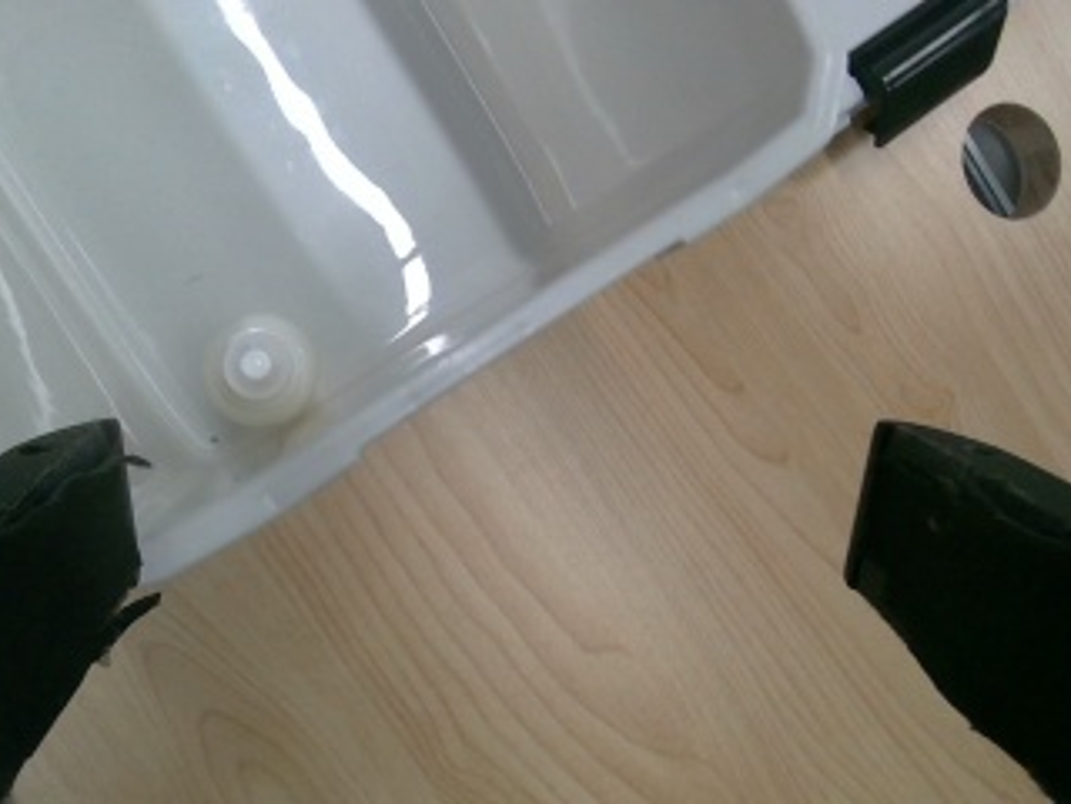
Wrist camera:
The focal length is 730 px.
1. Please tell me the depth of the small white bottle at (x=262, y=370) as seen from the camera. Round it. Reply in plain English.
Relative to the camera, the small white bottle at (x=262, y=370) sits at a depth of 24 centimeters.
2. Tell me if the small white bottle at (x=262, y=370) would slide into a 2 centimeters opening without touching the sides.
No
